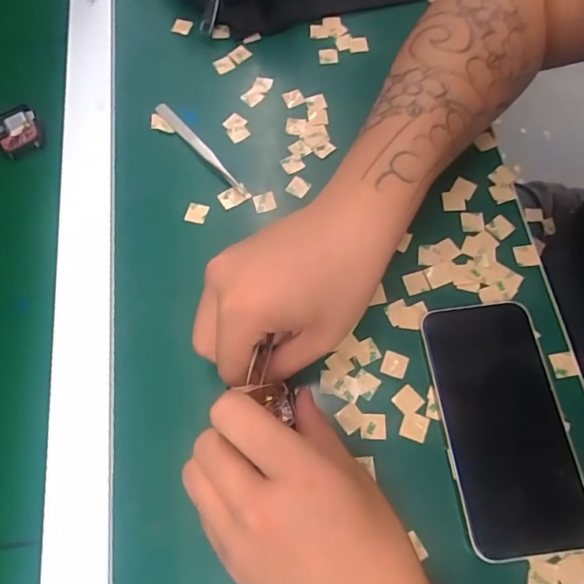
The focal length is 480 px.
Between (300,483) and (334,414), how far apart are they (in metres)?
0.097

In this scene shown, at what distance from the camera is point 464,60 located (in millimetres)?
292

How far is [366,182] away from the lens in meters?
0.258

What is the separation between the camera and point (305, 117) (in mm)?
383

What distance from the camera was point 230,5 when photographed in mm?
412

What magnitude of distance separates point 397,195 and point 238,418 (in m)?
0.142

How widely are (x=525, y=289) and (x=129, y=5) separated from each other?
44.0 cm

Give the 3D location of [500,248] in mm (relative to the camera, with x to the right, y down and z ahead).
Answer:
(147, -31, 336)

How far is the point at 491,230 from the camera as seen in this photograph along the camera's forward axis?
342 mm

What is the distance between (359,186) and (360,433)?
5.85 inches

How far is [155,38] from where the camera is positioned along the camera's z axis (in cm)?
46.5

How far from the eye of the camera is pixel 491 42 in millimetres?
297

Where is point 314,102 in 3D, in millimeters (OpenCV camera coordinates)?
(18, -154, 388)

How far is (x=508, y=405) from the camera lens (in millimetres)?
425

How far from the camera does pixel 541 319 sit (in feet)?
1.034

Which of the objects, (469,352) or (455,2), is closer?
(455,2)

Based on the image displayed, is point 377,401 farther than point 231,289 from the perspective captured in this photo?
Yes

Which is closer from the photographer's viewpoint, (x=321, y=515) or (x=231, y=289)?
(x=321, y=515)

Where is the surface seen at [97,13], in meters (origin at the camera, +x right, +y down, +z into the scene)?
(-0.187, -0.267, 0.457)

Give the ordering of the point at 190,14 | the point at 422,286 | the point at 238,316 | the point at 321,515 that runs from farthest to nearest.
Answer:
1. the point at 190,14
2. the point at 422,286
3. the point at 238,316
4. the point at 321,515

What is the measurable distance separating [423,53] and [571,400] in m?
0.237

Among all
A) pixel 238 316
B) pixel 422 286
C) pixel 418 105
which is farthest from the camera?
pixel 422 286
